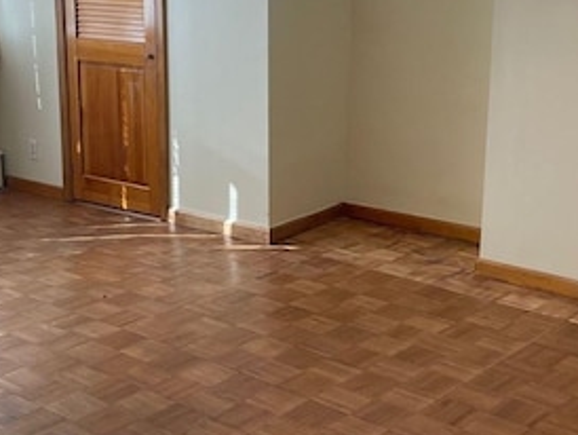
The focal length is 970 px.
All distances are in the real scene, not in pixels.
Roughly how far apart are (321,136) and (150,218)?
1027 mm

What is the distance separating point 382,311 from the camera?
3.96 metres

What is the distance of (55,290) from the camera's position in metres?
4.15

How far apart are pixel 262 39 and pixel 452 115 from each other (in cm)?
103

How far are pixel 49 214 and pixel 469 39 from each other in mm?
2431

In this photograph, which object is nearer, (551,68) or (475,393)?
(475,393)

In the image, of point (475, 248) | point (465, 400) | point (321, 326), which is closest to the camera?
point (465, 400)

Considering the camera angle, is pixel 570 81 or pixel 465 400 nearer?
pixel 465 400

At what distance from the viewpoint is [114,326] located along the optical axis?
376 cm

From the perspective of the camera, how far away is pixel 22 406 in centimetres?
312

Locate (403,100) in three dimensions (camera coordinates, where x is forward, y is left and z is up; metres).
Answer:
(4.95, -0.58, 0.60)

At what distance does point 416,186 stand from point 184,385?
2125mm

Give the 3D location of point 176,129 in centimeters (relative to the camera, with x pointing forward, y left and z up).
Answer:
(501, 59, 46)

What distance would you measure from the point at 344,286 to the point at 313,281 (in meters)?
0.14

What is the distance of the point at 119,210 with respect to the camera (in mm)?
5353

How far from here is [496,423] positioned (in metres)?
3.08

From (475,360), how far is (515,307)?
22.5 inches

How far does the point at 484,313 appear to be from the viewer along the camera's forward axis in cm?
395

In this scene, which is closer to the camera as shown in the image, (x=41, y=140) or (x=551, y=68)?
(x=551, y=68)

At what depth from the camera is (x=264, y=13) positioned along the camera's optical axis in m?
4.50

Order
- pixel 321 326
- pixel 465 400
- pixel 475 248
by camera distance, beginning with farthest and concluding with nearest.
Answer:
pixel 475 248
pixel 321 326
pixel 465 400

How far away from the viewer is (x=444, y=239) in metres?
4.92

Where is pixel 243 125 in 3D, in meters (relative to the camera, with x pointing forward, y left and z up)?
(4.71, 0.22, 0.45)
